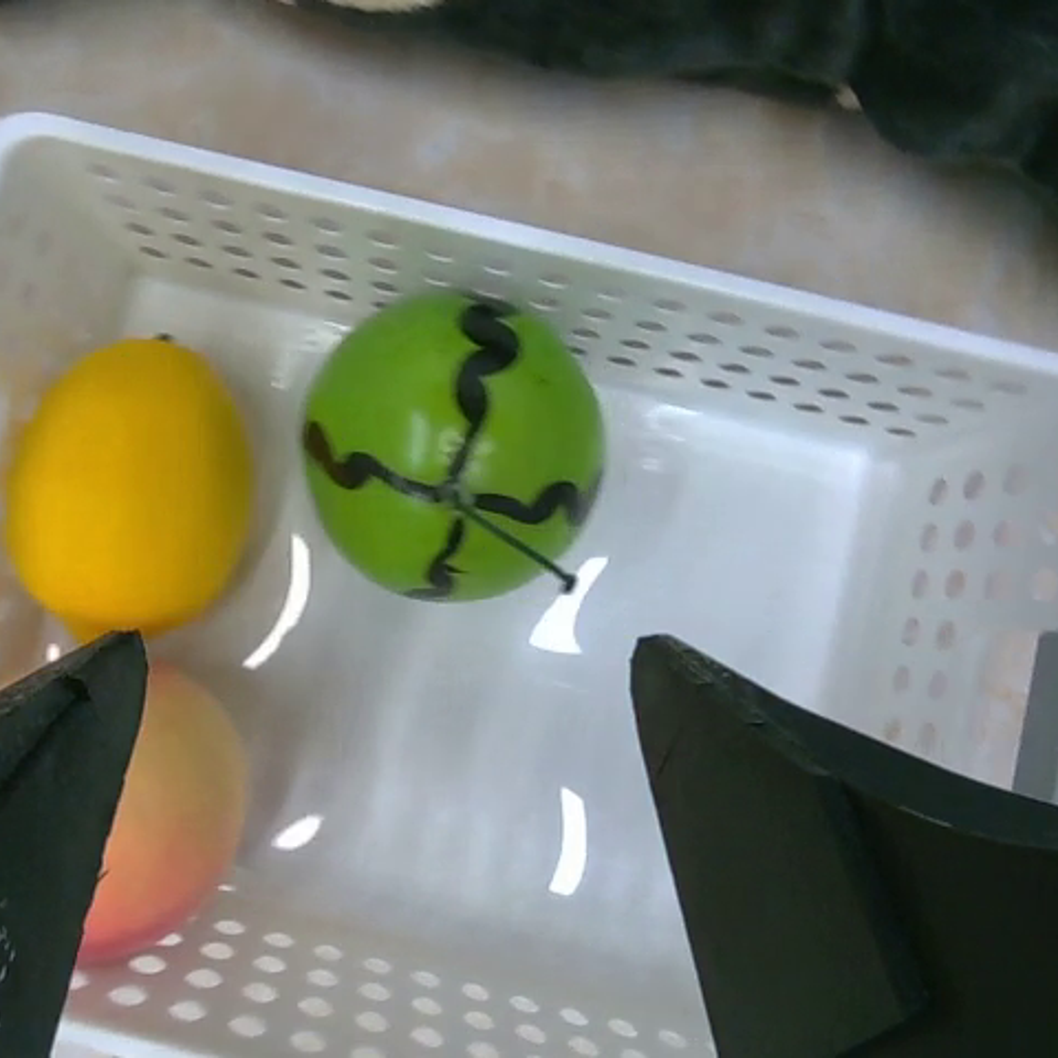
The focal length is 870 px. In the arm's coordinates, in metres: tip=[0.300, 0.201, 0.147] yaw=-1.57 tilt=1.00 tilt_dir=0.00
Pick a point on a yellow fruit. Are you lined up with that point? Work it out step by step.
Yellow fruit: at (131, 486)
Going straight down, the gripper lands at: (399, 652)
Gap right in the picture: about -0.068 m
Gap up in the picture: about 0.042 m
Picture right, in the arm's axes = (cos(yaw), sin(yaw)) = (cos(-1.57), sin(-1.57)) = (0.001, -1.000)
Picture up, in the arm's axes = (-sin(yaw), cos(yaw)) = (1.000, 0.001)
Move = gap right * picture right + gap up * picture up = -0.068 * (0.001, -1.000) + 0.042 * (1.000, 0.001) = (0.042, 0.068) m
Goal = tip + move = (0.300, 0.201) + (0.042, 0.068) = (0.342, 0.269) m
Distance to move = sqrt(0.042^2 + 0.068^2) = 0.080 m
Lined up (within 0.02 m)? 0.080 >= 0.02, so no
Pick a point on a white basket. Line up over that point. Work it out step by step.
White basket: at (856, 501)
Going straight down, the gripper lands at: (399, 652)
Gap right in the picture: about 0.151 m
Gap up in the picture: about 0.049 m
Picture right, in the arm's axes = (cos(yaw), sin(yaw)) = (cos(-1.57), sin(-1.57)) = (0.001, -1.000)
Picture up, in the arm's axes = (-sin(yaw), cos(yaw)) = (1.000, 0.001)
Move = gap right * picture right + gap up * picture up = 0.151 * (0.001, -1.000) + 0.049 * (1.000, 0.001) = (0.049, -0.151) m
Goal = tip + move = (0.300, 0.201) + (0.049, -0.151) = (0.349, 0.050) m
Distance to move = sqrt(0.049^2 + (-0.151)^2) = 0.159 m
Already lined up (within 0.02 m)? 0.159 >= 0.02, so no
